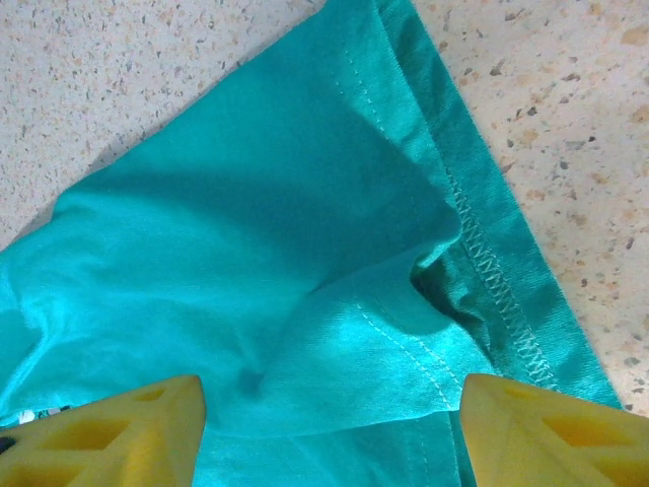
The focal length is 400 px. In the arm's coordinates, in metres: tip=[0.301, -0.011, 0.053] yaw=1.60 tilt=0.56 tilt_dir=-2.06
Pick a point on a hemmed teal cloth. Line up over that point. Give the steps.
Hemmed teal cloth: pixel (316, 248)
Where the gripper would land: (376, 348)
Error right in the picture ~ -0.023 m
Error up in the picture ~ 0.028 m
Picture right, in the arm's axes = (cos(yaw), sin(yaw)) = (cos(1.60), sin(1.60)) = (-0.029, 1.000)
Picture up, in the arm's axes = (-sin(yaw), cos(yaw)) = (-1.000, -0.029)
Move = error right * picture right + error up * picture up = -0.023 * (-0.029, 1.000) + 0.028 * (-1.000, -0.029) = (-0.027, -0.024) m
Target = tip + move = (0.301, -0.011) + (-0.027, -0.024) = (0.274, -0.035) m
Distance to move = sqrt((-0.027)**2 + (-0.024)**2) = 0.036 m
Already lined up (within 0.02 m)? 0.036 >= 0.02, so no
